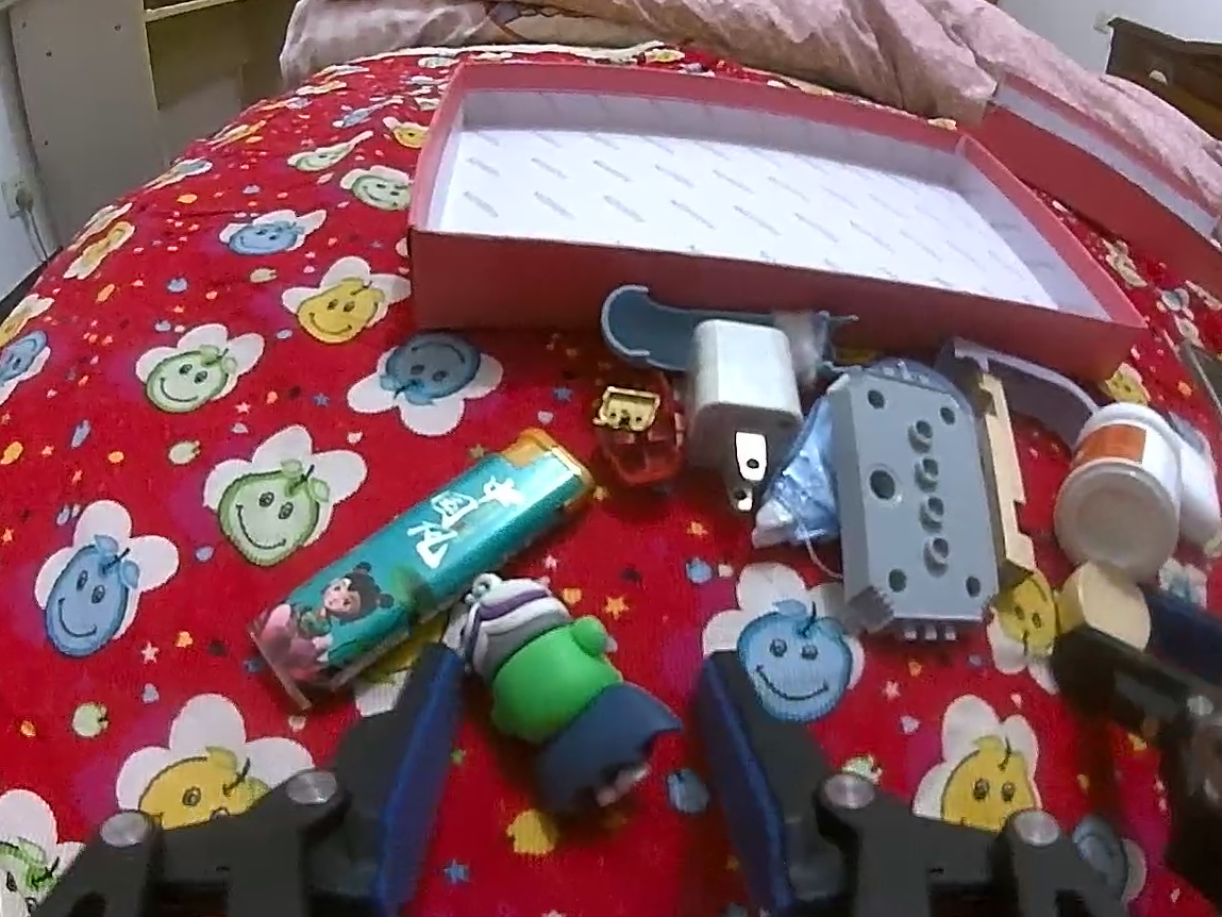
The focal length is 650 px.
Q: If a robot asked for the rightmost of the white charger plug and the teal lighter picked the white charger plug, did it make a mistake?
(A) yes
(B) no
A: (B)
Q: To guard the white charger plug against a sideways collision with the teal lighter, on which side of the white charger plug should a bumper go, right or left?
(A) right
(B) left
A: (B)
